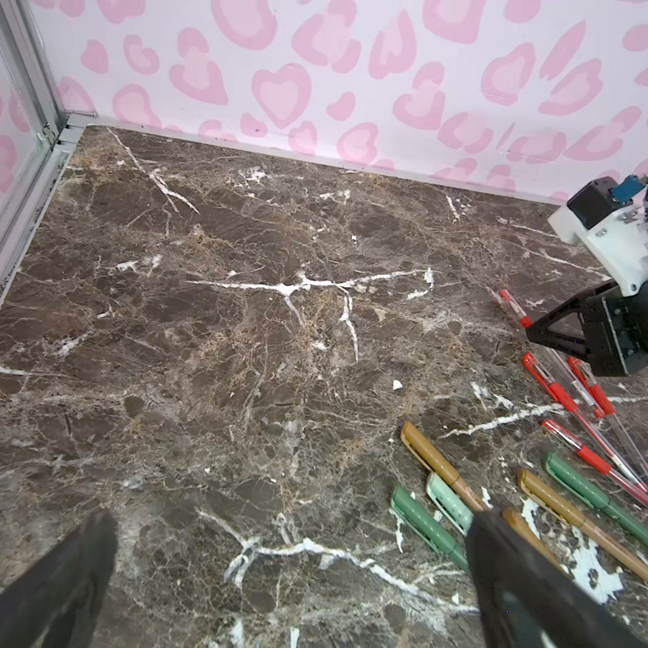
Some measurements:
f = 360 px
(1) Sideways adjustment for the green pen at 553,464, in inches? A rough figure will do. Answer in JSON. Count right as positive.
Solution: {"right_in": 9}
